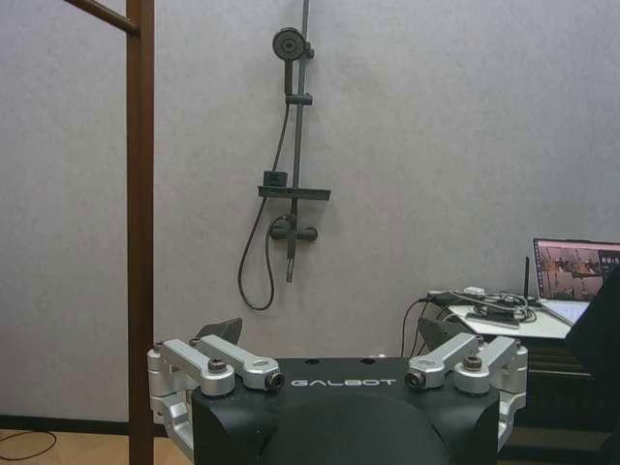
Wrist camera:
| the spot at pixel 216,16 z-depth | 5.0 feet |
| lens-to-spot at pixel 51,350 distance | 5.5 feet |
| the spot at pixel 10,337 → the spot at pixel 216,16 length | 5.4 feet |
| the spot at pixel 541,234 depth | 5.2 feet |
